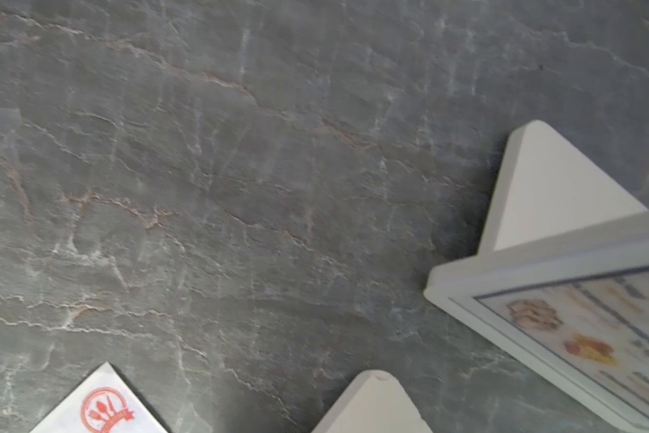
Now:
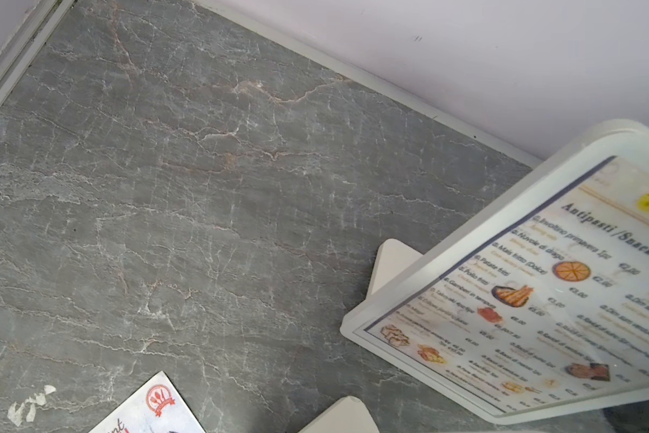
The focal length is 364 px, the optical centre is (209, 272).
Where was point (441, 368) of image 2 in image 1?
[593, 368]
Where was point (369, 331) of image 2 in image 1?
[483, 301]
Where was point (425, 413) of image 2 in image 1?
[527, 416]
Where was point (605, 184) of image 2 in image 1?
out of view
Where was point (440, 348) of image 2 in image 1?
[623, 347]
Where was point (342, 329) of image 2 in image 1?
[430, 290]
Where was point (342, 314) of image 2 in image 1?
[430, 262]
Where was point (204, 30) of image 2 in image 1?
out of view
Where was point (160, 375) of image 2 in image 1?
[105, 370]
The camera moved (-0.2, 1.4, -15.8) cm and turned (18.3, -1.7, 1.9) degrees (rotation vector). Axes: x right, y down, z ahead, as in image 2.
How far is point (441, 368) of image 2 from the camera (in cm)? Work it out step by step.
In image 1: (593, 368)
Lens distortion: small
With the camera's turn undone = (593, 368) rotated by (-18.3, 1.7, -1.9) degrees = (683, 499)
Parallax in x = 683 - 441 = 242 px
Pixels from centre = 683 - 209 = 474 px
Depth = (focal length × move right - pixels from centre × move ahead) / parallax = (364 × (-0.2) - 474 × (-15.8)) / 242 = (-72.8 - (-7489.2)) / 242 = 7416.4 / 242 = 30.6 cm
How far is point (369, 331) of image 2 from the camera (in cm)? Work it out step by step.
In image 1: (483, 301)
Lens distortion: small
With the camera's turn undone = (483, 301) rotated by (-18.3, 1.7, -1.9) degrees = (526, 417)
Parallax in x = 526 - 369 = 157 px
Pixels from centre = 526 - 209 = 317 px
Depth = (focal length × move right - pixels from centre × move ahead) / parallax = (364 × (-0.2) - 317 × (-15.8)) / 157 = (-72.8 - (-5008.6)) / 157 = 4935.8 / 157 = 31.4 cm
